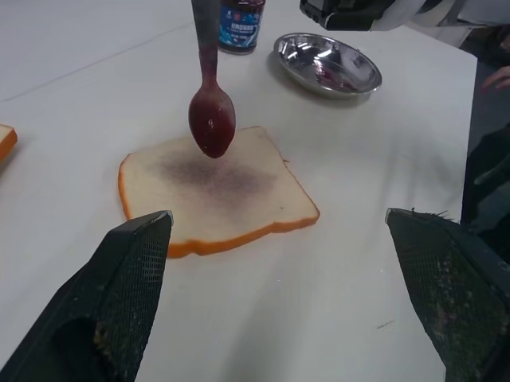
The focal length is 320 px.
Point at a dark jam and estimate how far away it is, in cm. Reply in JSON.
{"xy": [241, 15], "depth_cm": 35.5}
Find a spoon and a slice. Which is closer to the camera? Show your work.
Spoon: pixel (211, 113), depth ≈ 17.8 cm
Slice: pixel (233, 199), depth ≈ 23.2 cm
Depths: 17.8 < 23.2
Closer: spoon
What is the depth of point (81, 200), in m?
0.216
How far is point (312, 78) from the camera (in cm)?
40.0
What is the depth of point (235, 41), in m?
0.378
